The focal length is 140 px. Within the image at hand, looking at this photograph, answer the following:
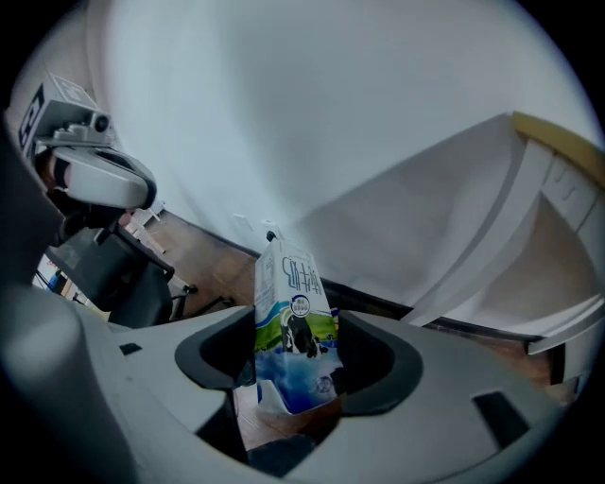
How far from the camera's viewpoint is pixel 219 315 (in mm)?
72

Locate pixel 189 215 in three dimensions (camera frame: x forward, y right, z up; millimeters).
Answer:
(1241, -1138, 260)

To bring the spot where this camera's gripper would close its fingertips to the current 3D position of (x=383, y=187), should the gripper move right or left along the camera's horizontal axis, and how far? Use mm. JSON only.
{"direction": "right", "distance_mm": 161}

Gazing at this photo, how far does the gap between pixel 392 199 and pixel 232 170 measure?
46.5 cm

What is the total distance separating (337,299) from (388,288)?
0.266 m

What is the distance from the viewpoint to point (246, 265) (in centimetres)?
94.8

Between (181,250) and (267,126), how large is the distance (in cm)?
166.6

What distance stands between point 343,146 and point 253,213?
0.423 m

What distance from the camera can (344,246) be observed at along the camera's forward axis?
0.414 metres

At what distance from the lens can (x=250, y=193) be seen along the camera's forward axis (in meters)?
0.456

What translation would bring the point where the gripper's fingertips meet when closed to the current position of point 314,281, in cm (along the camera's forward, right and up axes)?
(0.1, 1.8, 2.1)

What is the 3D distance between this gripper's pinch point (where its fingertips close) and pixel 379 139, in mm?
259

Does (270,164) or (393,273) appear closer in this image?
(270,164)

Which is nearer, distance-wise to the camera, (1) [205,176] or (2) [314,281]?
(2) [314,281]

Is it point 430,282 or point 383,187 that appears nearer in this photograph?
point 383,187

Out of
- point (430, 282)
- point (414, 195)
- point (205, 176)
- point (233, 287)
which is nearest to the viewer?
point (414, 195)

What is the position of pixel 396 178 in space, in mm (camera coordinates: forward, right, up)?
(207, 167, 107)

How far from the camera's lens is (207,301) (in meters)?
0.829

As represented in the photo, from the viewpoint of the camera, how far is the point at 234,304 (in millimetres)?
772

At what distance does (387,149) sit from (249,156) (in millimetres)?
326

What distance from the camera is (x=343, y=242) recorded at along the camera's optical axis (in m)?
0.404

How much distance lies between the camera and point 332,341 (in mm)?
81

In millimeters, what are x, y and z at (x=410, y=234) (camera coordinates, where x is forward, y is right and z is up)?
(265, 241, 12)

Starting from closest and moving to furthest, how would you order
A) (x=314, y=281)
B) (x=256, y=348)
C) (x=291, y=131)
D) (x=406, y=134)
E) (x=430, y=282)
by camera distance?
(x=256, y=348), (x=314, y=281), (x=406, y=134), (x=291, y=131), (x=430, y=282)

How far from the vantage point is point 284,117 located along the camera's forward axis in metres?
0.223

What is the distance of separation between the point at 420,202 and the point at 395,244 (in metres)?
0.125

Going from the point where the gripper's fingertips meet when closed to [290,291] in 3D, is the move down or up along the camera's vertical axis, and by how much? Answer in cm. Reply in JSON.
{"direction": "up", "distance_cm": 1.8}
